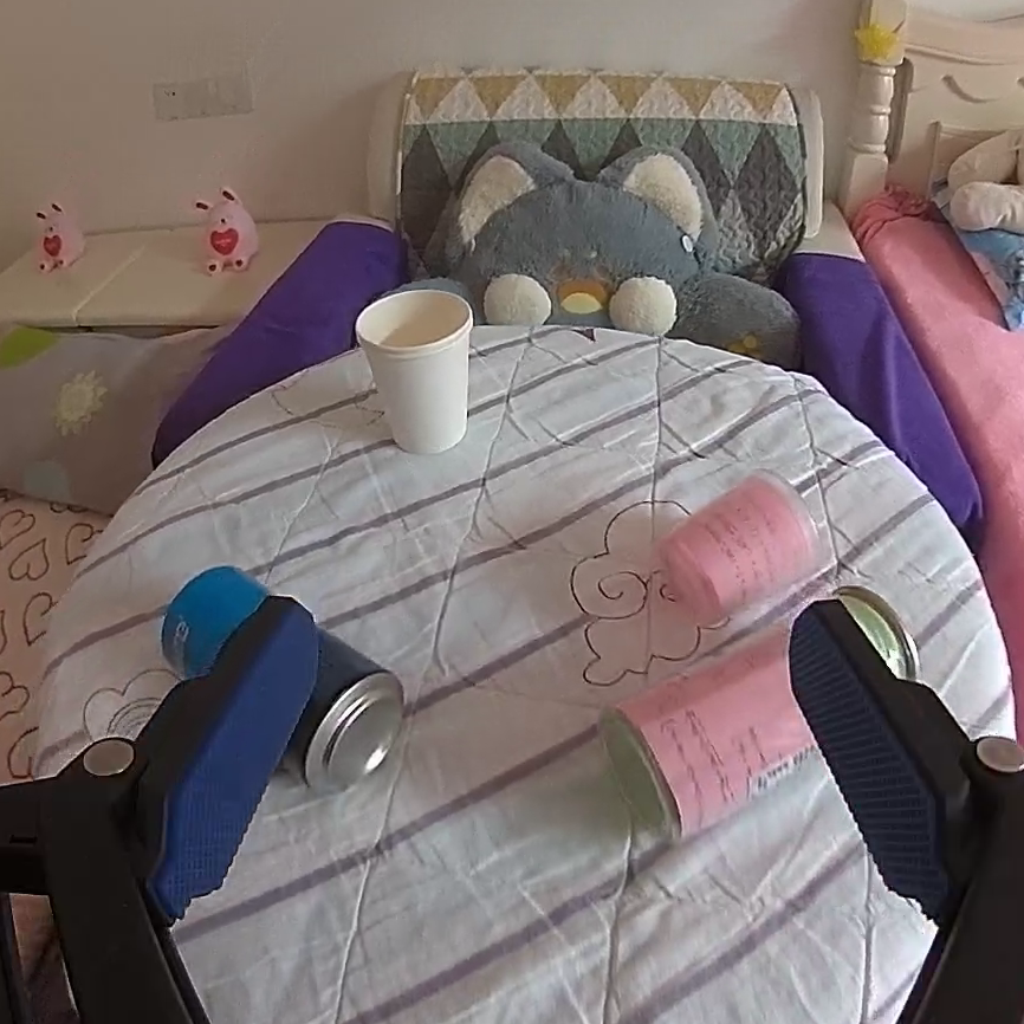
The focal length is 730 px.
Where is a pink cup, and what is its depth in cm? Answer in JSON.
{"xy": [750, 546], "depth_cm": 35.0}
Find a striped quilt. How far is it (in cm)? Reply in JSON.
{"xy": [441, 952], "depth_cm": 23.6}
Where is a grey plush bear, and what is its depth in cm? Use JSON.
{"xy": [533, 241], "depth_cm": 103.3}
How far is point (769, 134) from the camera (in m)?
1.081
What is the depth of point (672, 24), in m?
1.139
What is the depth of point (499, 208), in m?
1.060
